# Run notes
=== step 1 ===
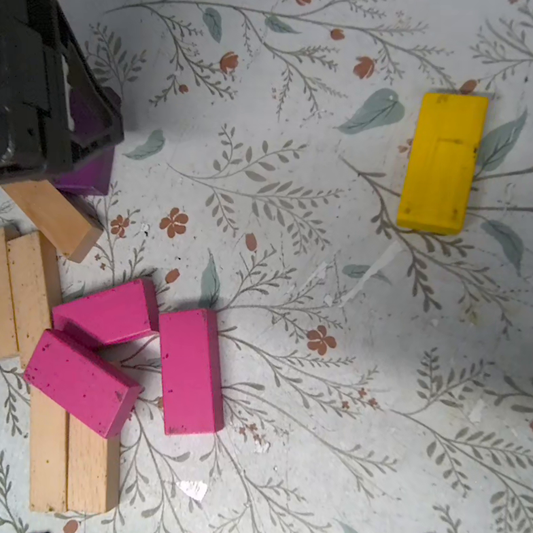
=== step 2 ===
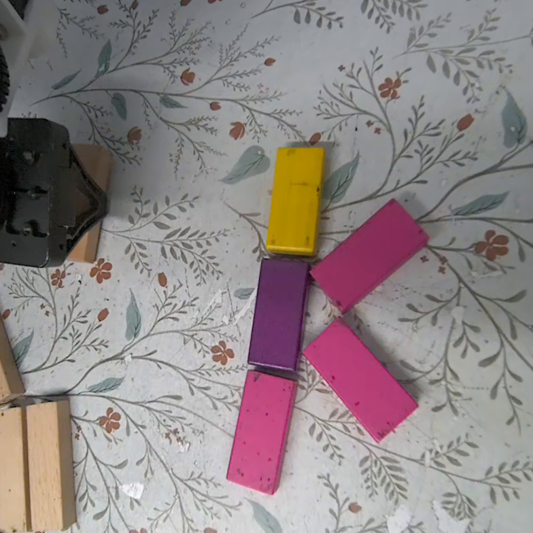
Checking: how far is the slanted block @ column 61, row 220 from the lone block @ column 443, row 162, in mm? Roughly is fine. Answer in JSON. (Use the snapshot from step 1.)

{"value_mm": 210}

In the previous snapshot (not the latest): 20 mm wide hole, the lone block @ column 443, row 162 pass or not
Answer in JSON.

{"value": false}

